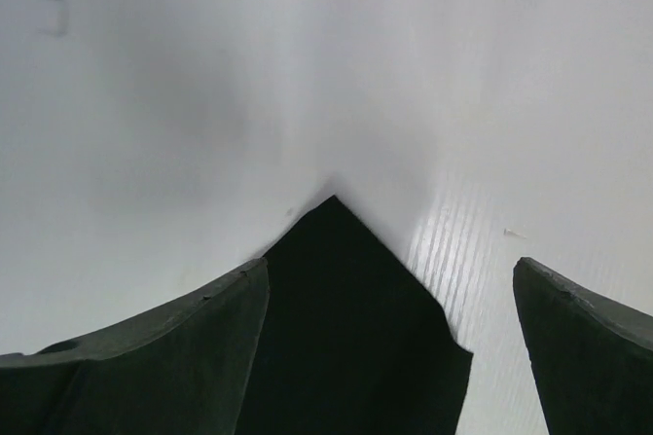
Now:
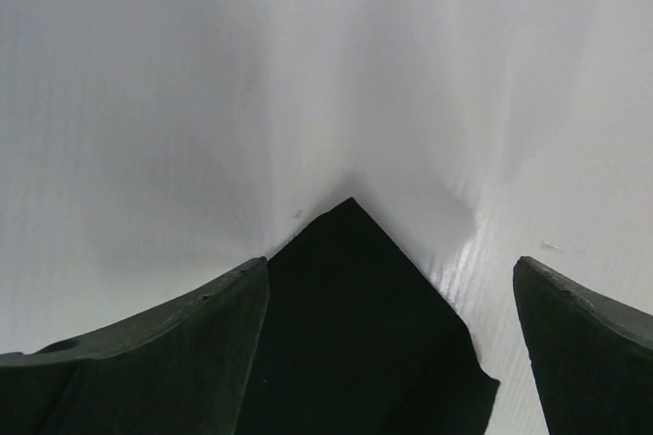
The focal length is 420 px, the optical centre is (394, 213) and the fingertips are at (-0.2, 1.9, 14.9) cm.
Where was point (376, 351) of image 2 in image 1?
[362, 332]
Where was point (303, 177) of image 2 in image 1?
[291, 180]
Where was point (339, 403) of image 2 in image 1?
[330, 380]
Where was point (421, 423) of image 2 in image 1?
[405, 395]
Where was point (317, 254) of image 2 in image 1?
[306, 247]
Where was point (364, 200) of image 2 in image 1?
[345, 198]
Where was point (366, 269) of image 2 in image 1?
[350, 258]
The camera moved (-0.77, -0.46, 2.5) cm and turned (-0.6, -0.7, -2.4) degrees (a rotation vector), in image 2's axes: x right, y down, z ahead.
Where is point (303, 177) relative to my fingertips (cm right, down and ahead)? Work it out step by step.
In image 1: (291, 180)
Lens distortion: small
Corrected for the turn = (291, 180) rotated by (0.6, 0.7, 2.4) degrees = (298, 172)
Parallax in x = 298 - 303 = -5 px, too small to triangulate
Estimated depth ≈ 15.6 cm
Right of the camera = (x - centre x) · depth / focal length = (303 - 394) · 15.6 / 420 = -3.4 cm
Down from the camera = (y - centre y) · depth / focal length = (177 - 213) · 15.6 / 420 = -1.3 cm
Offset = (right, down, depth) - fingertips = (-3.4, -1.3, 15.6) - (-0.2, 1.9, 14.9) = (-3.2, -3.2, 0.7) cm
If I closed now, would that point be between the fingertips? no
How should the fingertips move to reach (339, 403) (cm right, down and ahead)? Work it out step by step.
In image 1: (330, 380)
Lens distortion: small
Corrected for the turn = (330, 380) rotated by (0.6, 0.7, 2.4) degrees = (329, 372)
Parallax in y = 372 - 403 = -31 px
Pixels from centre = 372 - 213 = 159 px
Depth = (focal length · move down - pixels from centre · move ahead) / parallax = (420 · (-0.46) - 159 · 2.5) / (-31) = (-193.2 - 397.5) / (-31) = -590.7 / (-31) = 19.1 cm
Right of the camera = (x - centre x) · depth / focal length = (339 - 394) · 19.1 / 420 = -2.5 cm
Down from the camera = (y - centre y) · depth / focal length = (403 - 213) · 19.1 / 420 = 8.6 cm
Offset = (right, down, depth) - fingertips = (-2.5, 8.6, 19.1) - (-0.2, 1.9, 14.9) = (-2.3, 6.7, 4.2) cm
If I closed now, would that point be between the fingertips? no
